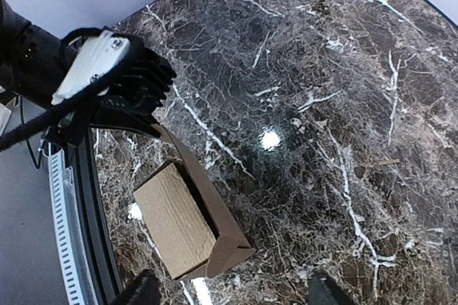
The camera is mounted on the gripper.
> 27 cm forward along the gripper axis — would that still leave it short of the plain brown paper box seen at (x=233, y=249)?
No.
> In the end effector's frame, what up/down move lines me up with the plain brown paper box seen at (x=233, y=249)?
Down 12.8 cm.
